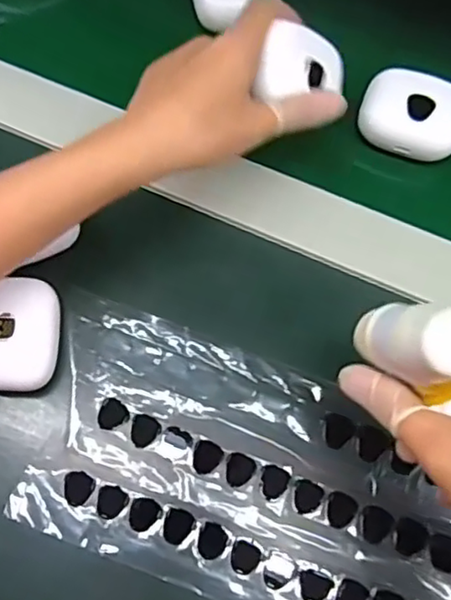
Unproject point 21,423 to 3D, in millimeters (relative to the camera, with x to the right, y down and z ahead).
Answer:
(-108, 65, 324)

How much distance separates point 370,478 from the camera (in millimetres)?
334

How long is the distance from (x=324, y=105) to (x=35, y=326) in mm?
185

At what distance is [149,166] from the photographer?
0.295 metres

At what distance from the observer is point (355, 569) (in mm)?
320

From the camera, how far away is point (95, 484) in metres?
0.318

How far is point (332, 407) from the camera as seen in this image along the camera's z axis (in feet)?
1.127

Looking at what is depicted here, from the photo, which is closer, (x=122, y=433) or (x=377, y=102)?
(x=122, y=433)

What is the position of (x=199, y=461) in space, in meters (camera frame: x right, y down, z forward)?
(-0.014, 0.084, 0.328)

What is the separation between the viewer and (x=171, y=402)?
0.335 meters

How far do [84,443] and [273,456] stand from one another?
0.098 metres

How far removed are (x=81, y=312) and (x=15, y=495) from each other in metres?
0.103

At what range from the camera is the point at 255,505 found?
0.323 meters

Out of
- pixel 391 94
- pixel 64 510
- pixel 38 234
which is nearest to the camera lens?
pixel 38 234

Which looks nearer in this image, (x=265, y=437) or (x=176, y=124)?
(x=176, y=124)

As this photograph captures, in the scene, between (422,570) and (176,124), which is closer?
(176,124)

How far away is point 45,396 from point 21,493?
0.051m

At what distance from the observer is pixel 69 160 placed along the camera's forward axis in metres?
0.278

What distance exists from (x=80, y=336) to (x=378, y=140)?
20.6 centimetres

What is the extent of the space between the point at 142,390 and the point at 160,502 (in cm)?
5.8

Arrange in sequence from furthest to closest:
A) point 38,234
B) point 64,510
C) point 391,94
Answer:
point 391,94 > point 64,510 > point 38,234

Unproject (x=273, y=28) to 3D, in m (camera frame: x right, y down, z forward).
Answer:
(0.023, -0.137, 0.333)

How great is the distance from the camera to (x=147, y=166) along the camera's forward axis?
0.294 m
